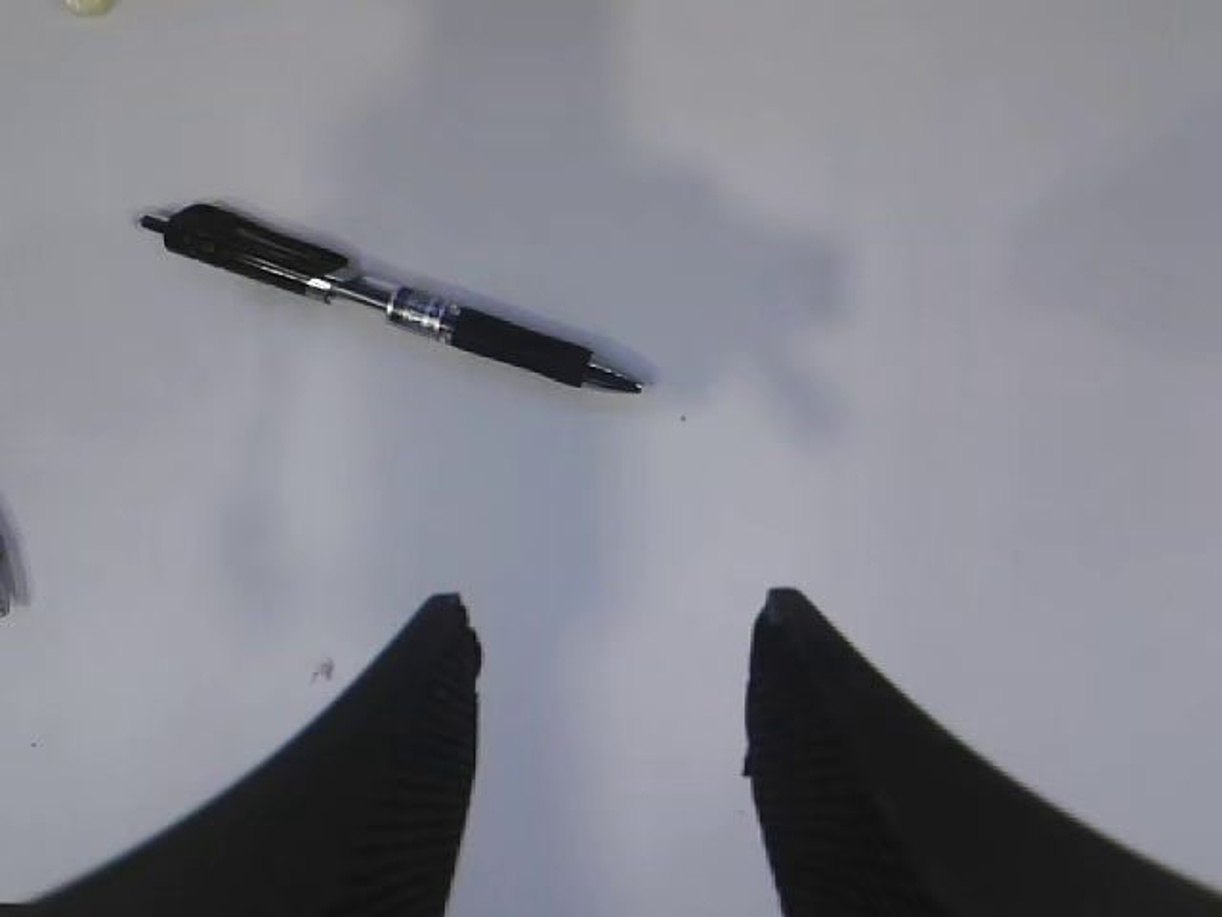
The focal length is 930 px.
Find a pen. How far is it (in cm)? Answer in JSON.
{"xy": [210, 234], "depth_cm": 26.2}
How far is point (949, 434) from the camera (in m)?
0.26
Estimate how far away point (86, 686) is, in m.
0.28
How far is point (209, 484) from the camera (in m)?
0.28
